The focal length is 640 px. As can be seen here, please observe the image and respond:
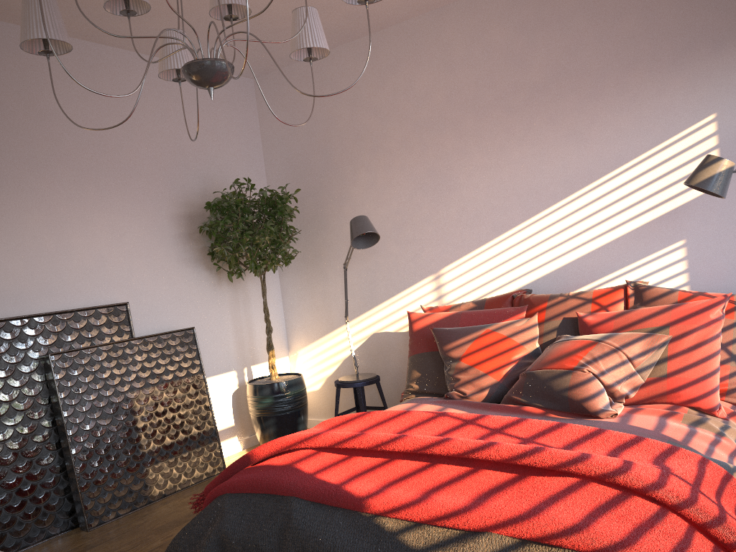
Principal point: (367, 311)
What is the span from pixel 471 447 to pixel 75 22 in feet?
11.1

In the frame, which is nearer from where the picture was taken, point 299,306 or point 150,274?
point 150,274

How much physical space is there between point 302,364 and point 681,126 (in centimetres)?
325

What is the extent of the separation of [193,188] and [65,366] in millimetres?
1648

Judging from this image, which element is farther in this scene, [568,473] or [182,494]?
[182,494]

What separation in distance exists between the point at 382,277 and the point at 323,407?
1.24 metres

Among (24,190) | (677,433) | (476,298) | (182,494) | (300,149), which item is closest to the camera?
(677,433)

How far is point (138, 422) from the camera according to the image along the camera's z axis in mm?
3926

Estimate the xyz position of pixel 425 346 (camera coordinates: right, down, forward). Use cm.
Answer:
(34, 21, 377)

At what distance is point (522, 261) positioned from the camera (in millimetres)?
4068

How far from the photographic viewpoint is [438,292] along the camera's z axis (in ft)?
14.6

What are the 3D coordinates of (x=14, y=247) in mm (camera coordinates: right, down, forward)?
(-2005, -359, 3605)

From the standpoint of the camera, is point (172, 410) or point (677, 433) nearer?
point (677, 433)

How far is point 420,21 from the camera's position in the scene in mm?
4272

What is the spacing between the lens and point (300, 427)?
461 centimetres

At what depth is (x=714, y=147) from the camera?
11.1 ft

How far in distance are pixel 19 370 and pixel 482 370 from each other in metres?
2.53

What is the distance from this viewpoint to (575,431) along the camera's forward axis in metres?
2.31

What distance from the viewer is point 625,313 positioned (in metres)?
3.25

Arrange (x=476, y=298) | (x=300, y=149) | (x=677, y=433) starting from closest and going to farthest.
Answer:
(x=677, y=433)
(x=476, y=298)
(x=300, y=149)

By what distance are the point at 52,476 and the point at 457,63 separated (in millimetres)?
3517

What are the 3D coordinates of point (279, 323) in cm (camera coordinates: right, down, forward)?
(-73, 10, 530)

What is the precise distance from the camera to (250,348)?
16.5ft
